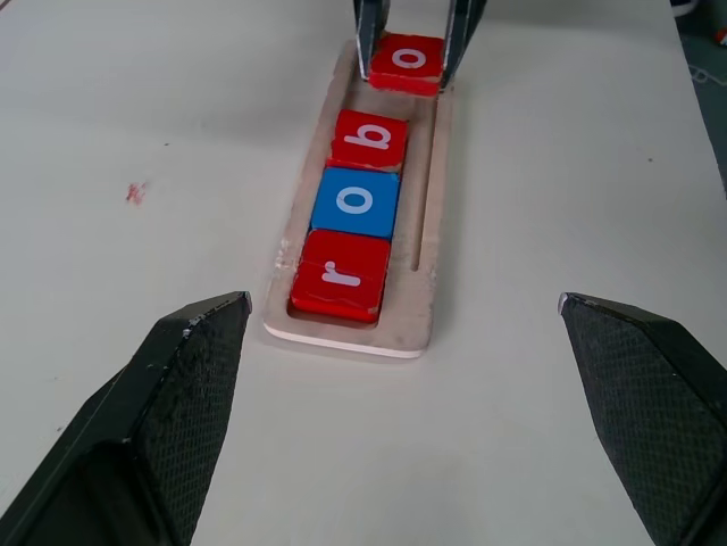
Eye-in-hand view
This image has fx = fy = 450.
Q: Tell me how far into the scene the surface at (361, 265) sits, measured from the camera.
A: 0.16 metres
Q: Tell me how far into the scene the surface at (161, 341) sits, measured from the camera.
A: 0.07 metres
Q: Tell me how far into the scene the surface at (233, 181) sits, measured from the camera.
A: 0.19 metres
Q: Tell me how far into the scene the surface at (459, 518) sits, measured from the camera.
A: 0.13 metres
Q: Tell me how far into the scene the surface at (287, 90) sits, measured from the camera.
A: 0.21 metres
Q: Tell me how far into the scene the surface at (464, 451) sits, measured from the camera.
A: 0.14 metres
